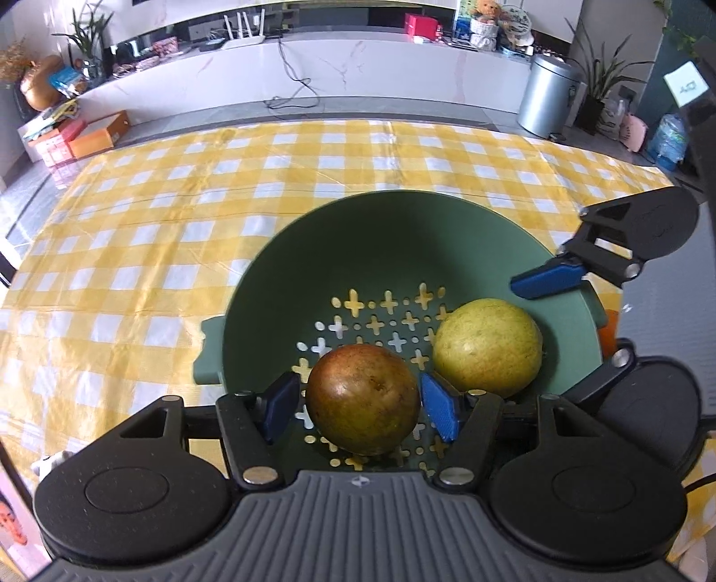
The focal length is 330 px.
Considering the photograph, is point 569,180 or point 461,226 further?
point 569,180

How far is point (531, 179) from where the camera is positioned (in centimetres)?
36.7

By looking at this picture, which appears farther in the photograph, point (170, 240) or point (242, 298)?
point (170, 240)

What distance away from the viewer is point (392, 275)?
24.5 cm

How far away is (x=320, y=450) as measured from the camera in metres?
0.18

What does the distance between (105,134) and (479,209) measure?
177.6 cm

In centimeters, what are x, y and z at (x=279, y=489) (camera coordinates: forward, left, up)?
(5.7, 1.6, -3.8)

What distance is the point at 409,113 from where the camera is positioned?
130.5 cm

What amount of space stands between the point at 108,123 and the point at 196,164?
4.881 ft

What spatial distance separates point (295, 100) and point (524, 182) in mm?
1361

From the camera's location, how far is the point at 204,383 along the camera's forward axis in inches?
5.26

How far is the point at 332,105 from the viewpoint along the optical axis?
1320mm

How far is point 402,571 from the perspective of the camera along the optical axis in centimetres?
3.7

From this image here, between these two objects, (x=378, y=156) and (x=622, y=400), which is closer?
(x=622, y=400)

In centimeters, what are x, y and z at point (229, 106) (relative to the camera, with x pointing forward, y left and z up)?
(132.6, 62.3, 92.1)

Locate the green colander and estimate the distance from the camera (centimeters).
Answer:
(470, 232), 21.2 centimeters

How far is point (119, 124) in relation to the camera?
3.914 feet

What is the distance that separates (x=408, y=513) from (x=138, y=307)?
0.899 feet
